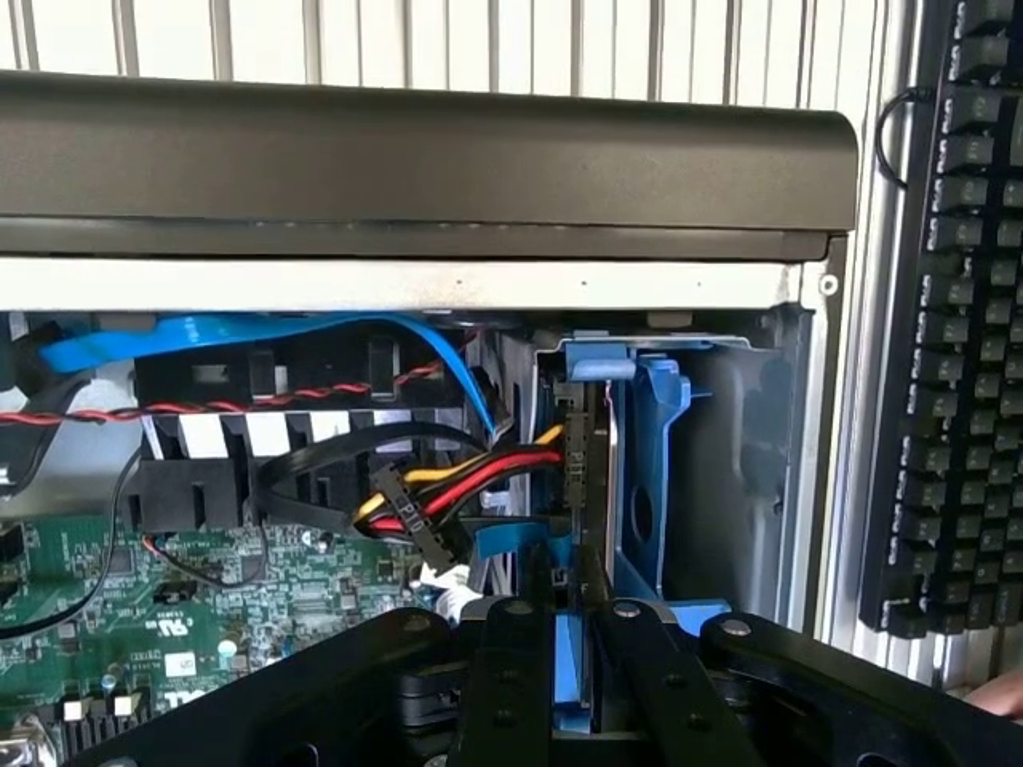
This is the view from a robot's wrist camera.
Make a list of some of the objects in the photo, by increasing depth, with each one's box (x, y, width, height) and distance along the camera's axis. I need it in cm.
1. blue flat SATA cable: [40, 312, 457, 124], 13.8 cm
2. black cable: [0, 377, 88, 123], 14.7 cm
3. black cable: [253, 422, 231, 112], 21.5 cm
4. green motherboard: [0, 516, 420, 211], 28.9 cm
5. black cable: [874, 86, 61, 104], 31.4 cm
6. black keyboard: [860, 0, 163, 638], 33.6 cm

